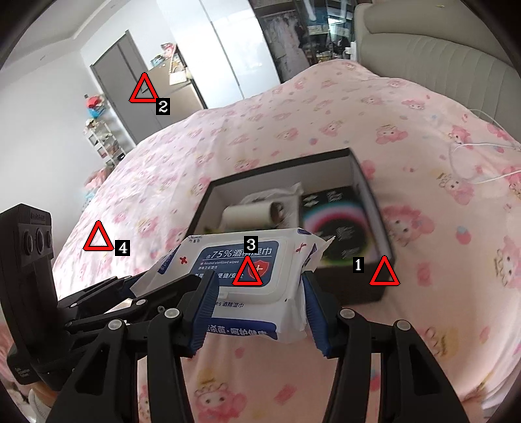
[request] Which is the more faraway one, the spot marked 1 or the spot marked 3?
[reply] spot marked 1
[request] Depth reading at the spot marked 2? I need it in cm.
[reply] 191.8
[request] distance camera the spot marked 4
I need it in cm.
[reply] 61.9
